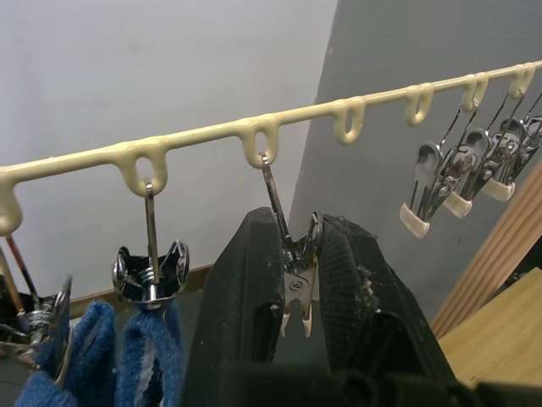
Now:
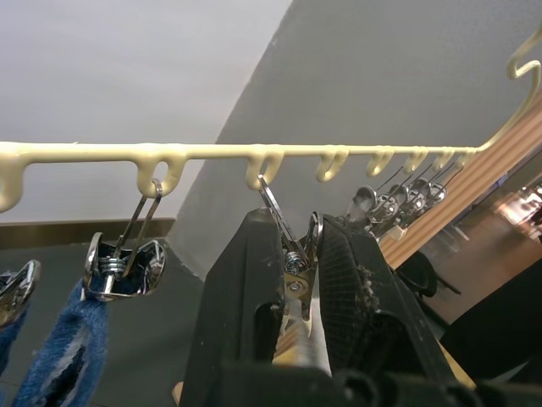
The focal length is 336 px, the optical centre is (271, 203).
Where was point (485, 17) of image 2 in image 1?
out of view
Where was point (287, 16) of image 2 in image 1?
[336, 21]
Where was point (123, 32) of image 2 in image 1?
[194, 92]
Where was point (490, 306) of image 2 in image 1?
out of view
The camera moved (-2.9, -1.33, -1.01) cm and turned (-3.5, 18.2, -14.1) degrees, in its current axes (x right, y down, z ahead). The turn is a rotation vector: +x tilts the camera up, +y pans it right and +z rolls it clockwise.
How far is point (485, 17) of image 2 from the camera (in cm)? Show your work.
Same point in image 1: out of view, so can't triangulate
Estimated depth ≈ 50.1 cm
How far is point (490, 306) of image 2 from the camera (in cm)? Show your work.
Same point in image 1: out of view, so can't triangulate
Estimated depth ≈ 92.5 cm
